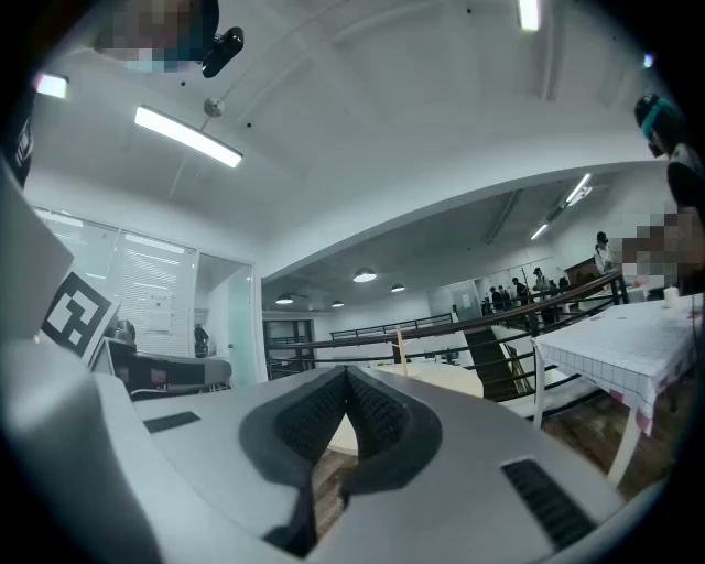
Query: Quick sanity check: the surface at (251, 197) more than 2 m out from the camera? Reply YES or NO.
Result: YES
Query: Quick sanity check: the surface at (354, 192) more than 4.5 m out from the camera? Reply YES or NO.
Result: NO
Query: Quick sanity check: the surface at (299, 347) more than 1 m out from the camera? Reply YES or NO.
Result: YES
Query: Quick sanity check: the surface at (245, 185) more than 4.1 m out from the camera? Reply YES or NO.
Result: NO
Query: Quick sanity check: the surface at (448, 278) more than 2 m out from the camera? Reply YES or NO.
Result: YES
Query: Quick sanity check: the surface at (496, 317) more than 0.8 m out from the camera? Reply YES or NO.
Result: YES
